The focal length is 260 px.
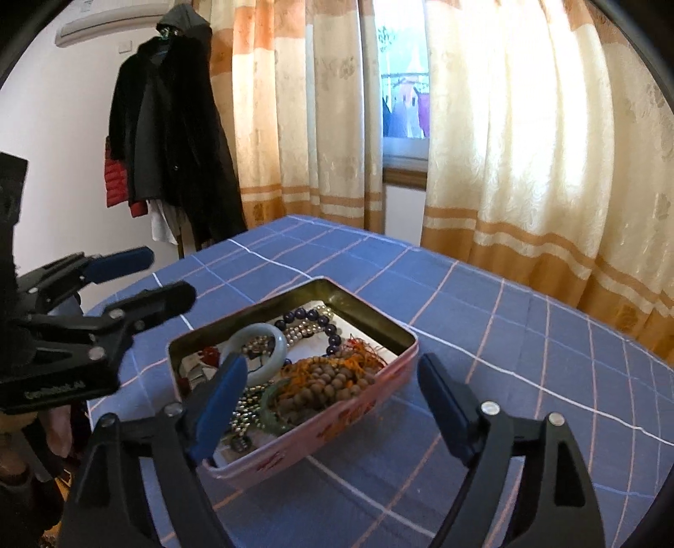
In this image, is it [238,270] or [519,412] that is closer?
[519,412]

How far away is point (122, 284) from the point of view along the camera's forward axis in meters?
1.064

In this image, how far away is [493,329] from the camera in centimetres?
27.5

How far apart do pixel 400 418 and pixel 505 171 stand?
630 mm

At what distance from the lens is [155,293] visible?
4.19 inches

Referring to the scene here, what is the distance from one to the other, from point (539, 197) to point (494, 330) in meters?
0.467

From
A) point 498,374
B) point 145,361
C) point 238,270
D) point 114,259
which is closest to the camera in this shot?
point 114,259

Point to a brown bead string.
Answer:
(333,380)

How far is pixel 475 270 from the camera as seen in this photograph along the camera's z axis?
0.381 metres

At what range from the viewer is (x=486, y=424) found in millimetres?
62

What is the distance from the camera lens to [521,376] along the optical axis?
210mm

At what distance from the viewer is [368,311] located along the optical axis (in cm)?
26.3

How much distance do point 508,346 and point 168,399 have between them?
0.381m

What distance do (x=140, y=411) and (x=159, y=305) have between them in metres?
0.179

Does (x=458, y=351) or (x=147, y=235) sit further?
(x=147, y=235)

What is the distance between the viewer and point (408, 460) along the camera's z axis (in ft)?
0.527

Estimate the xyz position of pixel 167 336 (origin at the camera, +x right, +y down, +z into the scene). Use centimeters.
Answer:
(-21.1, 6.2, 28.6)

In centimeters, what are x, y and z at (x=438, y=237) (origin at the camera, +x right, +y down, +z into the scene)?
(33.4, -15.4, 72.3)
